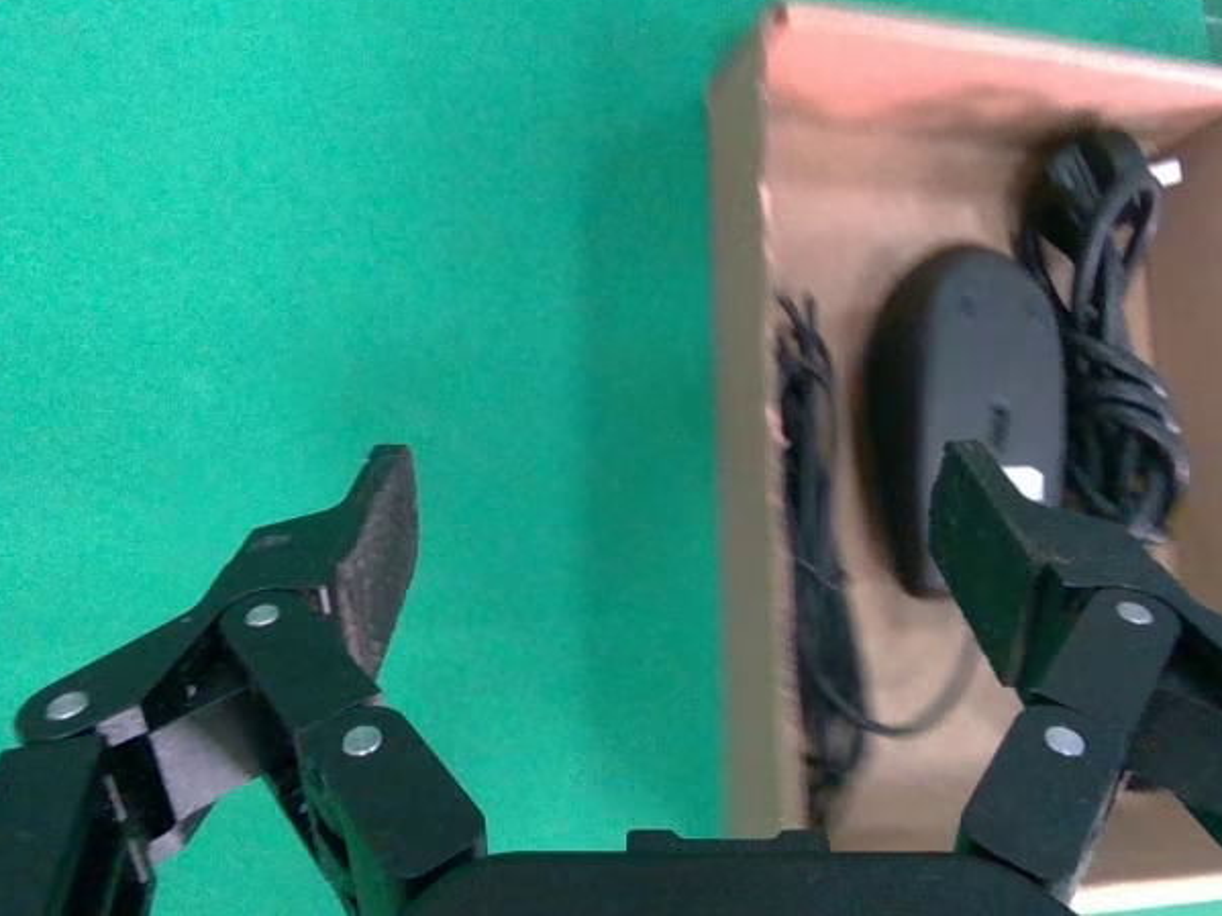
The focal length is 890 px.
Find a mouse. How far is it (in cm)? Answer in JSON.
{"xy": [968, 396], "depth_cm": 26.6}
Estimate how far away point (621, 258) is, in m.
0.269
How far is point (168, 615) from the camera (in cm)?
22.1
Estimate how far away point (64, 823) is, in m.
0.078
